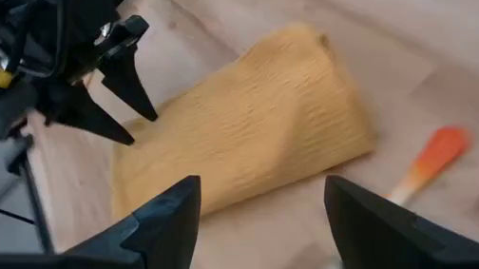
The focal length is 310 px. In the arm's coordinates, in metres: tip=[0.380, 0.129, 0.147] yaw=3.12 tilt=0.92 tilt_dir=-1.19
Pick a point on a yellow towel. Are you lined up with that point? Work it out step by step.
Yellow towel: pixel (268, 124)
Going straight down, the gripper lands at: (350, 243)
Offset right in the picture ≈ -0.048 m
Offset up in the picture ≈ 0.099 m
Picture right, in the arm's axes = (cos(yaw), sin(yaw)) = (cos(3.12), sin(3.12)) = (-1.000, 0.022)
Picture up, in the arm's axes = (-sin(yaw), cos(yaw)) = (-0.022, -1.000)
Move = offset right × picture right + offset up × picture up = -0.048 × (-1.000, 0.022) + 0.099 × (-0.022, -1.000) = (0.046, -0.100) m
Target = tip + move = (0.380, 0.129) + (0.046, -0.100) = (0.426, 0.029) m
Length of the move = √(0.046² + (-0.100)²) = 0.110 m
Lined up (within 0.02 m)? 0.110 ≥ 0.02, so no
